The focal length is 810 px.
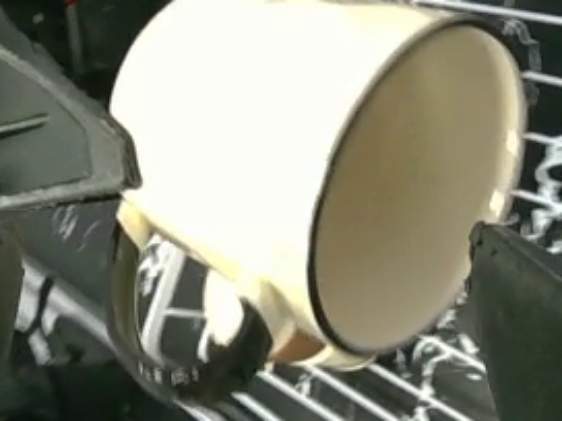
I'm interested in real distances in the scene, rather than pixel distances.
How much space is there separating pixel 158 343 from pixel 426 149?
425 millimetres

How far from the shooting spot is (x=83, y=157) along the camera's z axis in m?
0.222

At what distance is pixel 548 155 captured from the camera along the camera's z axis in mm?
434

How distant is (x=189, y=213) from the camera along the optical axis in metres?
0.202

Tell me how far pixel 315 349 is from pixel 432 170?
5.9cm

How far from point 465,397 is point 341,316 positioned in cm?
27.0

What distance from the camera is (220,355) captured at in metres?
0.190

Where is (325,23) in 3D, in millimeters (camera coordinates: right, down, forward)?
(11, -45, 190)

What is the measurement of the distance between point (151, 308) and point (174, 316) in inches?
0.71

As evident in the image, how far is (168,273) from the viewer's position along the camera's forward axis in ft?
1.979

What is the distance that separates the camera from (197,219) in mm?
200

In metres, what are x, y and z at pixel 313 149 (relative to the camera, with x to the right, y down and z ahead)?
(0.007, -0.013, 0.174)

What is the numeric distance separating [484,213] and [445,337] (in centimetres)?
24.4

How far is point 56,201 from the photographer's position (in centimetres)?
23.0

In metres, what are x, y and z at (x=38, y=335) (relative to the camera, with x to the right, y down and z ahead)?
(-0.208, 0.106, 0.696)

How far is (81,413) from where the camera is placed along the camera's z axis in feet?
1.903

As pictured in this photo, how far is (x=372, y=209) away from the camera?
220mm
